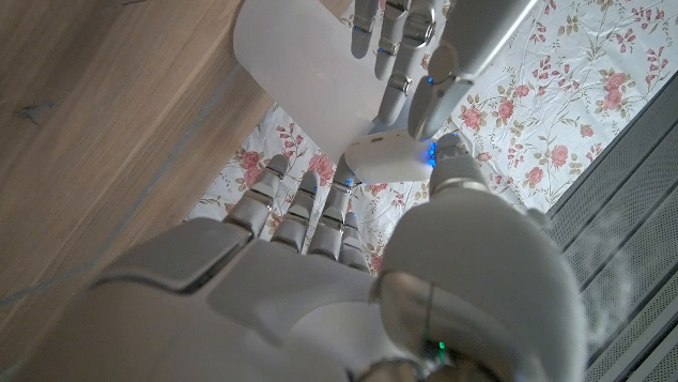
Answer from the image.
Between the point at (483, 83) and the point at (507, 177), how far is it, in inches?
~10.9 in
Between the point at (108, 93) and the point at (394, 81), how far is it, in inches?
~10.9 in
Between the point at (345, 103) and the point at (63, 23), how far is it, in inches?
~9.9 in
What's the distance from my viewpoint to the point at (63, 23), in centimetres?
~17.8 cm
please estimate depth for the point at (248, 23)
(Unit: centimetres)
~32.2 cm
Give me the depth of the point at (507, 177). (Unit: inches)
~29.4 in
